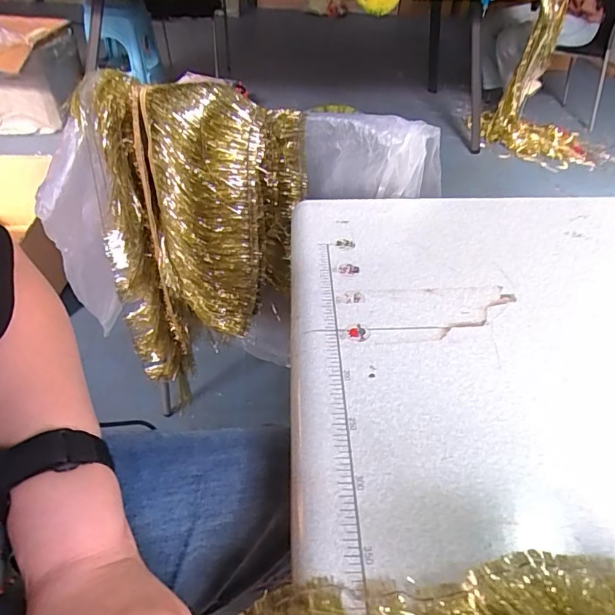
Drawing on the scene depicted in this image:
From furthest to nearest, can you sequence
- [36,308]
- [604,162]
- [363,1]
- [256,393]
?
[604,162]
[363,1]
[256,393]
[36,308]

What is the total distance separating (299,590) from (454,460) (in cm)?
14.7

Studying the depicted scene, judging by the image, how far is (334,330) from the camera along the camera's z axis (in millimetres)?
463

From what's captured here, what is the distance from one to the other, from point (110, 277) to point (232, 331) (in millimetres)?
240

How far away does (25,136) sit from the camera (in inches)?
90.73

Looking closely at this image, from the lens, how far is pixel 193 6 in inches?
88.19

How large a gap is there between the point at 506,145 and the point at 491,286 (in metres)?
2.241

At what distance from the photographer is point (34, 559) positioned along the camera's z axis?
26.2 centimetres

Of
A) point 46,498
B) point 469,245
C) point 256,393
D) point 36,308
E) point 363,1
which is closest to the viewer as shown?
point 46,498

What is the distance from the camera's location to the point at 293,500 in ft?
1.166

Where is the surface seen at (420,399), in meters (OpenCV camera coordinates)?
(0.097, 0.079, 0.404)

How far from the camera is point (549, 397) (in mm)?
408

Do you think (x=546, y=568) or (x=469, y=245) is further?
(x=469, y=245)

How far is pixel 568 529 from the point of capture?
0.324m

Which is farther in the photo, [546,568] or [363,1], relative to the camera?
[363,1]

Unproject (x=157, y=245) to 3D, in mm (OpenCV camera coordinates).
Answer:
(-238, -98, 746)

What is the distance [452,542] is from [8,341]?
0.328 metres

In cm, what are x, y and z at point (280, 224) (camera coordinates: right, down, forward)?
(-3.9, -12.1, 68.7)

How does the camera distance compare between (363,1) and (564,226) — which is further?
(363,1)

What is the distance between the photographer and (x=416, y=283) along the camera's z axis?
0.517 m

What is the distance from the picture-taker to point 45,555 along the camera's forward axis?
0.261 metres

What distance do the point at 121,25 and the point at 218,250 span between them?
2.144 m

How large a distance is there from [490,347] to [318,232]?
0.250 m
